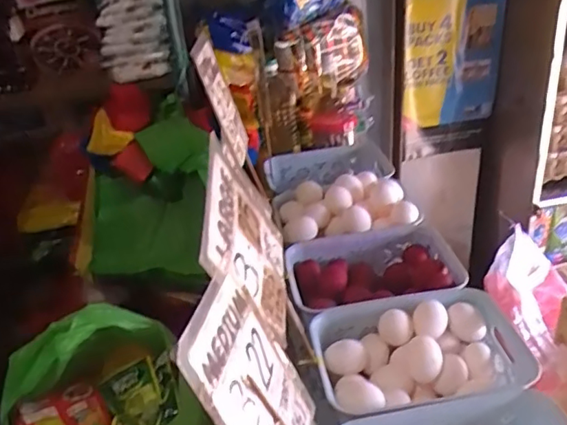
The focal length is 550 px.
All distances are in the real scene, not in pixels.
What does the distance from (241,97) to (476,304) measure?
2.195 ft

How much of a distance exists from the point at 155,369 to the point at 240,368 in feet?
1.751

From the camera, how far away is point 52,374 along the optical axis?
0.758 meters

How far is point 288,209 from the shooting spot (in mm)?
1007

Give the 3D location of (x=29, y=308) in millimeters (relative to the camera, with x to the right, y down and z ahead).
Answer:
(-667, 252, 1433)

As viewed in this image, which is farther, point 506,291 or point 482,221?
point 482,221

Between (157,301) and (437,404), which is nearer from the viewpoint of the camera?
(437,404)

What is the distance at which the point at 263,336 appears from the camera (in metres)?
0.476

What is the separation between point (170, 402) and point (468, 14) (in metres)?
1.367

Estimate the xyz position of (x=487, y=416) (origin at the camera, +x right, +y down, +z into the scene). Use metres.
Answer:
(0.222, 0.222, 0.594)

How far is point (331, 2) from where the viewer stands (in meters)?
1.373

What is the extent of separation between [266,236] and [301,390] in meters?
0.157

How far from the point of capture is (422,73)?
1653mm

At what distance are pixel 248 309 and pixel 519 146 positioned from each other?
4.610 ft

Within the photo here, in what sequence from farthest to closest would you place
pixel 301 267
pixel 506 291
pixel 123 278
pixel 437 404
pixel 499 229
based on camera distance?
pixel 499 229 > pixel 506 291 > pixel 123 278 > pixel 301 267 > pixel 437 404

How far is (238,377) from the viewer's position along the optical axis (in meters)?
0.412

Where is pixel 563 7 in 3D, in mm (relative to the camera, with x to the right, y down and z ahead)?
(695, -508, 1356)

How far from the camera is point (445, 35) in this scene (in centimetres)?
163.9

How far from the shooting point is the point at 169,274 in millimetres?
1129

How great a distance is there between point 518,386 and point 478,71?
1.310m

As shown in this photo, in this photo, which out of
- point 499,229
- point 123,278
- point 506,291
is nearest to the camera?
point 123,278

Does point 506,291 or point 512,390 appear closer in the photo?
point 512,390

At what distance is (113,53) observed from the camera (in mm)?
1229
